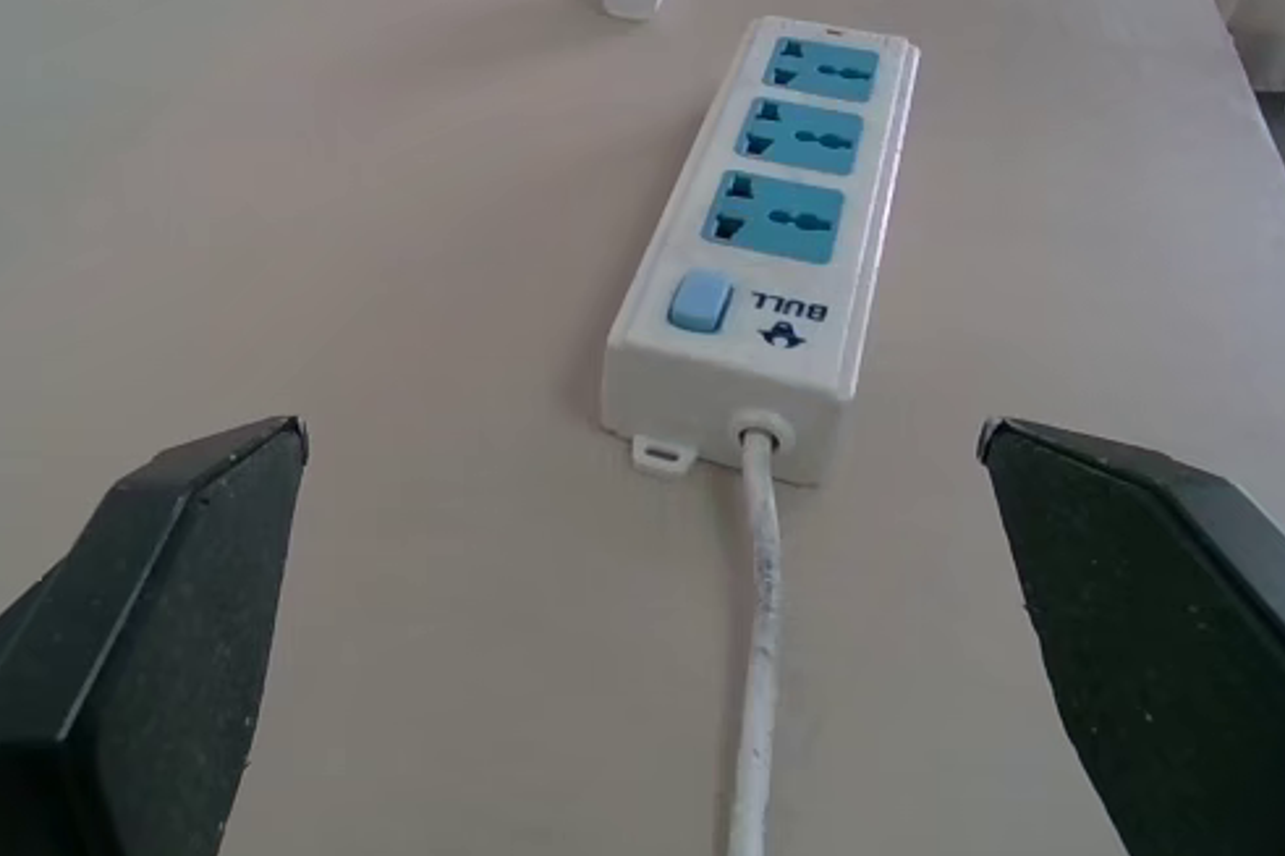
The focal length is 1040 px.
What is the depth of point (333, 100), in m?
0.37
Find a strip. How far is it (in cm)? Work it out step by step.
Location: (762, 236)
Edges: (663, 214), (879, 268)
Span in the image = √((879 − 663)² + (268 − 214)²) = 223 px
Actual span ≈ 5.7 cm
Depth = focal length × actual span ÷ span in the image = 1040 × 5.7 ÷ 223 = 26.6 cm
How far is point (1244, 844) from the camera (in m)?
0.07
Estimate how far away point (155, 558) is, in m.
0.07
